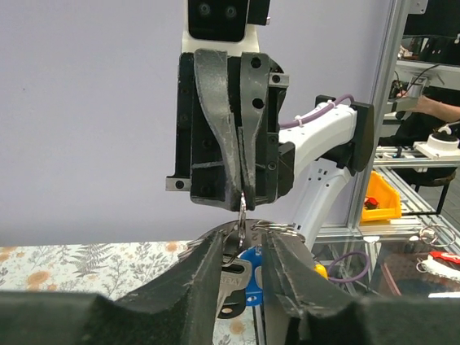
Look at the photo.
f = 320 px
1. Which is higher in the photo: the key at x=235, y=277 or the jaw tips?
The jaw tips
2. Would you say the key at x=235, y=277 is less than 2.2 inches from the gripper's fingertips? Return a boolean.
True
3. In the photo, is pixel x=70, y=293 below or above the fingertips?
Below
